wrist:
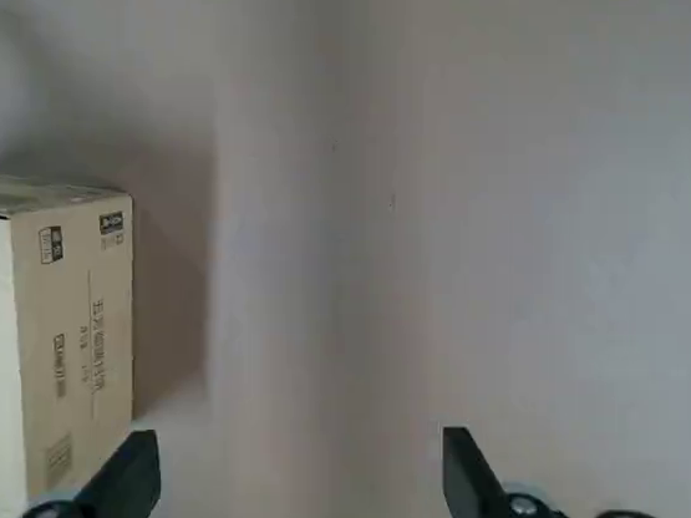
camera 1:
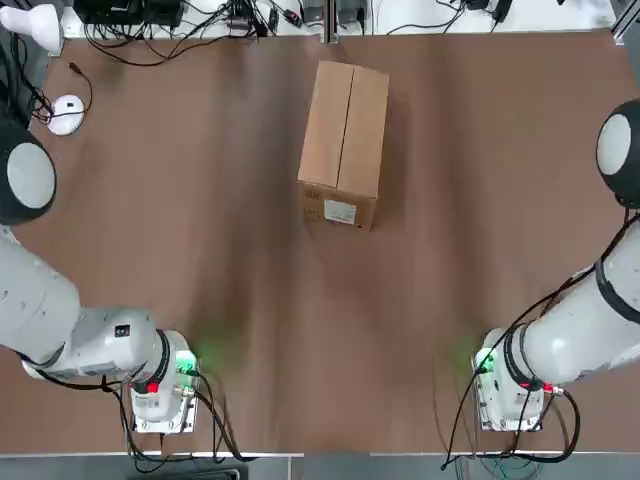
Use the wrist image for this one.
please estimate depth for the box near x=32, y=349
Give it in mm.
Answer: 467
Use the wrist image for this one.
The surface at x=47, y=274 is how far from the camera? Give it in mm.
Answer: 477
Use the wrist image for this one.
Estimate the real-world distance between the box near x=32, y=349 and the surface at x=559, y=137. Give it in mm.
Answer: 589
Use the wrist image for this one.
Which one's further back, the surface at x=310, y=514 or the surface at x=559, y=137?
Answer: surface at x=310, y=514
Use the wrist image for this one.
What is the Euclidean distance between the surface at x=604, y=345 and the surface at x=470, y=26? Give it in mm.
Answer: 391
